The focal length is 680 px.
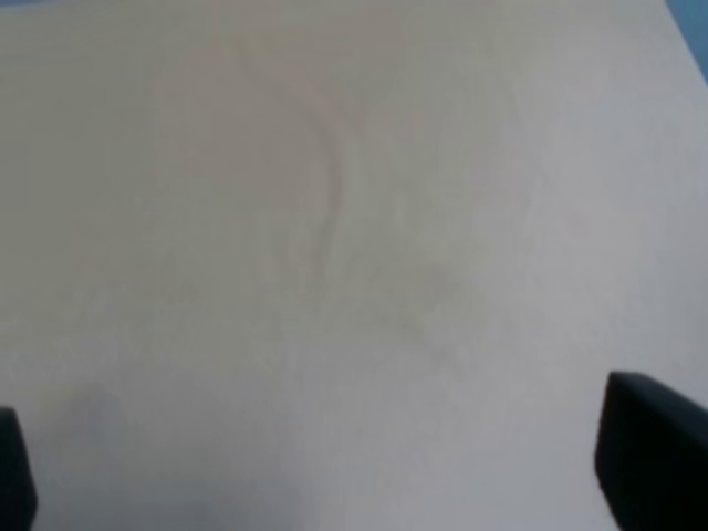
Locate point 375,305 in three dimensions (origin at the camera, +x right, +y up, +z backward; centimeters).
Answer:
(1.0, -1.6, -42.4)

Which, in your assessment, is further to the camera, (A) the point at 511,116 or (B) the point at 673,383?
(A) the point at 511,116

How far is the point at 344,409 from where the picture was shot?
0.391 meters

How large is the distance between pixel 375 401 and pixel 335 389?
2.4 cm

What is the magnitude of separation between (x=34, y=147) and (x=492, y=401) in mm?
370

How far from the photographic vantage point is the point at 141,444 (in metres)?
0.387

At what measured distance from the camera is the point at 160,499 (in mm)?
371

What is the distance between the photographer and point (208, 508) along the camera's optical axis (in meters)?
0.368

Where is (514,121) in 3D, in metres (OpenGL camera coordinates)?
(0.112, 0.115, -0.492)

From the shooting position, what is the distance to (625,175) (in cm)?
46.4

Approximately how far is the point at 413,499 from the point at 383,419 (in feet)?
0.152

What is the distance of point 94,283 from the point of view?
440mm

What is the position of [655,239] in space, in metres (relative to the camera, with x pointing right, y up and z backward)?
(0.189, 0.026, -0.438)

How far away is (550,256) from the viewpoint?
1.429 ft

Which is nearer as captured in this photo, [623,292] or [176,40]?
[623,292]

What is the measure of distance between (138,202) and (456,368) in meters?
0.245

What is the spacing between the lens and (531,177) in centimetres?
46.7

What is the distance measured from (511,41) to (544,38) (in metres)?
0.026

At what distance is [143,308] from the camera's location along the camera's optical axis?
43.0 cm

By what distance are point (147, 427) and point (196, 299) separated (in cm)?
8.4

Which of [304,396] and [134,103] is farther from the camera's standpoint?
[134,103]
